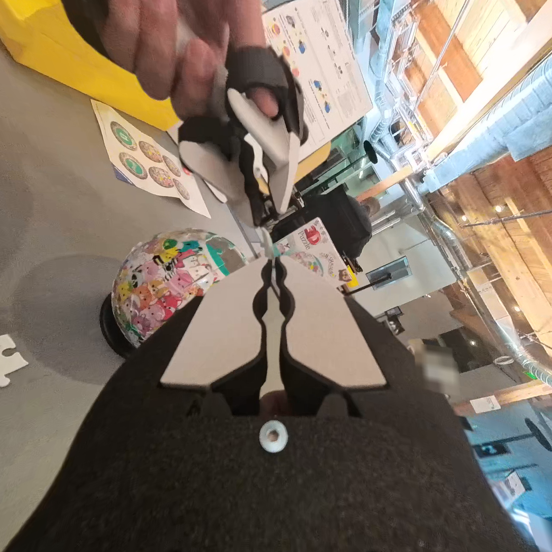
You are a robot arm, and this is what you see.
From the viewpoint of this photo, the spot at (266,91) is 6 in away.
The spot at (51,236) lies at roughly 8 in from the camera.
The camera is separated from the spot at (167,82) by 6 in.
